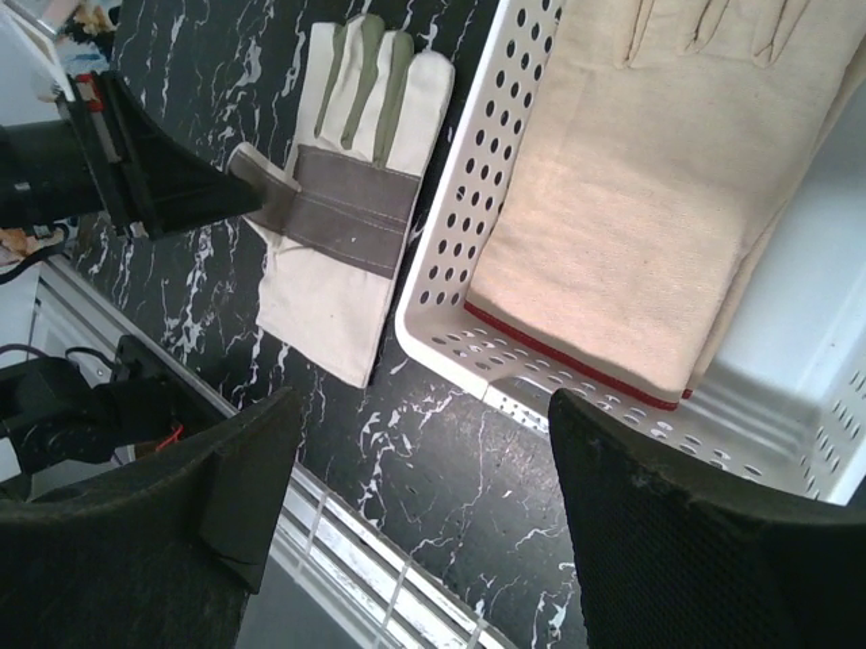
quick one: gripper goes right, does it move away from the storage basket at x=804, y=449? no
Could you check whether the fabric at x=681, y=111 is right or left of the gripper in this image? right
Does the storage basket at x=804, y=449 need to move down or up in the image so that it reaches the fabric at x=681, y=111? up
